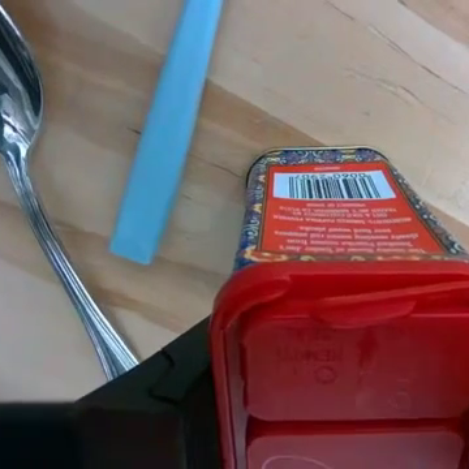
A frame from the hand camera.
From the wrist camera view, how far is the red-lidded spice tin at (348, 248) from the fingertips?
approx. 1.7in
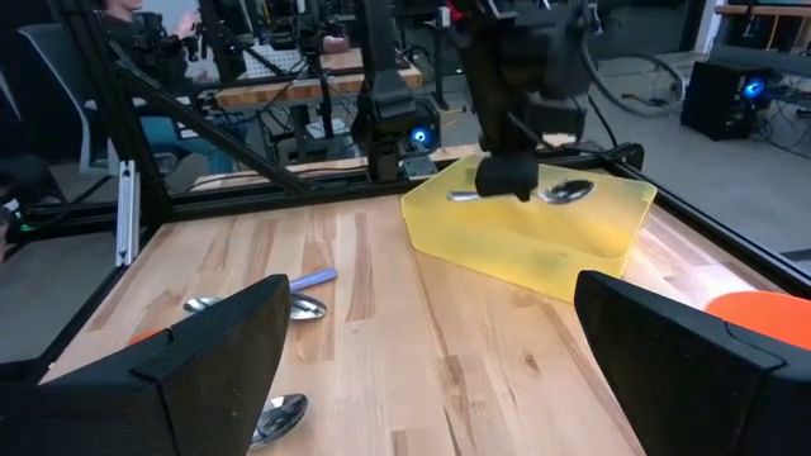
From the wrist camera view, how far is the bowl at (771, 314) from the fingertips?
approx. 14.6in
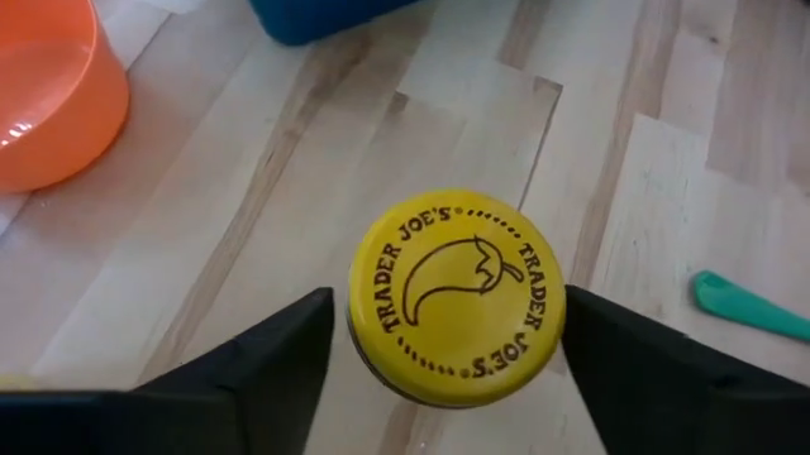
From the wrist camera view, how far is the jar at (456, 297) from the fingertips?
approx. 0.9in
